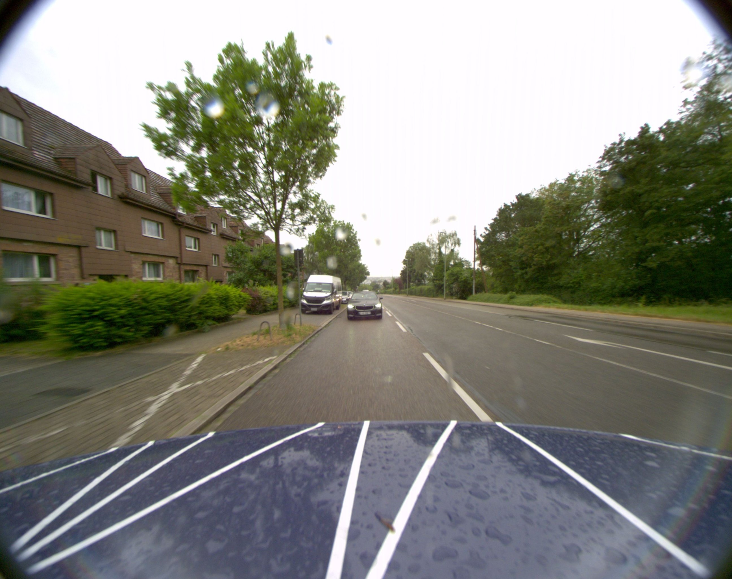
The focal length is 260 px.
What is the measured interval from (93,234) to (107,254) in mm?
1111

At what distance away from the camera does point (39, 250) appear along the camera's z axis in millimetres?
10702

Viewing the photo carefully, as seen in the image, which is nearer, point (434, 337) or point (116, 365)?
point (116, 365)

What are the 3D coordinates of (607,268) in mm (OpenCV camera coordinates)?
(22391, -2227, 23964)

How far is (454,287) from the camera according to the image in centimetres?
3998

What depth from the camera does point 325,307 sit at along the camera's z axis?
15867mm

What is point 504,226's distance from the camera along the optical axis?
34.4m

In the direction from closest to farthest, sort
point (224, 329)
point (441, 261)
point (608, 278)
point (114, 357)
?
point (114, 357) → point (224, 329) → point (608, 278) → point (441, 261)

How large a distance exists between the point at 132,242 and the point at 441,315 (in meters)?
18.4

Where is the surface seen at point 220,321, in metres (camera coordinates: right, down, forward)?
(-6.41, 1.28, 11.26)

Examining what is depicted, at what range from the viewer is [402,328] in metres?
10.9

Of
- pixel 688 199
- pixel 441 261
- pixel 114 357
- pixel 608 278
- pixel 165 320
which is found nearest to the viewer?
pixel 114 357

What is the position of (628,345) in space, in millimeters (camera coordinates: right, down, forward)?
(7504, 1518, 7398)

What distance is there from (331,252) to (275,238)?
56.0ft

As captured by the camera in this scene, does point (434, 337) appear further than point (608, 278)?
No

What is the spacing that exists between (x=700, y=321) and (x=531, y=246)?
18.0 meters

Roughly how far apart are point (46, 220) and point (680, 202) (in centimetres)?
3558

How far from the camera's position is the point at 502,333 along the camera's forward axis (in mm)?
9080

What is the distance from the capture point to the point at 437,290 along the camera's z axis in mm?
48826

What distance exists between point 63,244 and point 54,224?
0.89 m

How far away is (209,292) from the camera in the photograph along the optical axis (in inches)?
395

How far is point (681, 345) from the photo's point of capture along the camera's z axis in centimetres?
751

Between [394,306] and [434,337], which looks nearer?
[434,337]
